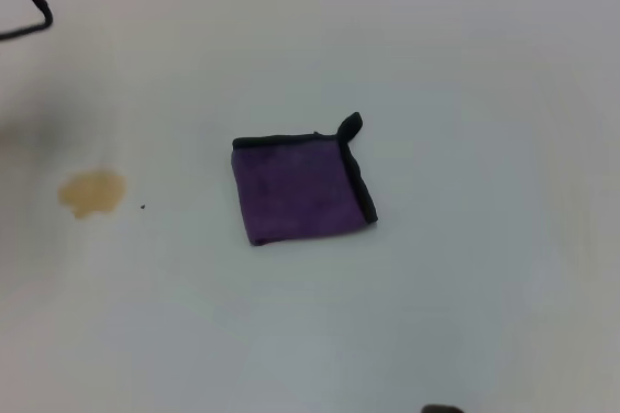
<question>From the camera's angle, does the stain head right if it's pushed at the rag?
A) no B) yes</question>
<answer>B)</answer>
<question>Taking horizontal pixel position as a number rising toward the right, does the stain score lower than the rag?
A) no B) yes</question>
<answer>B)</answer>
